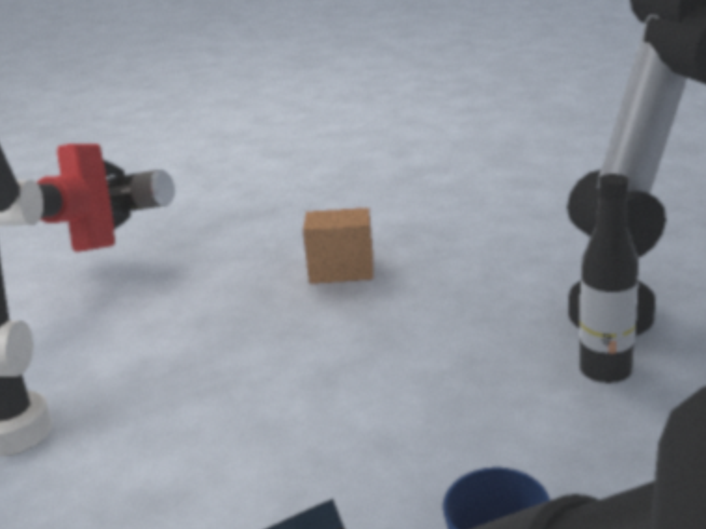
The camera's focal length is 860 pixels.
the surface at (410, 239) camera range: 128.2 cm.
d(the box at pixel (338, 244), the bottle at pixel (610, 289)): 40.8 cm.
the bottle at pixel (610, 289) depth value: 87.3 cm.
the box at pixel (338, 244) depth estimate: 115.9 cm.
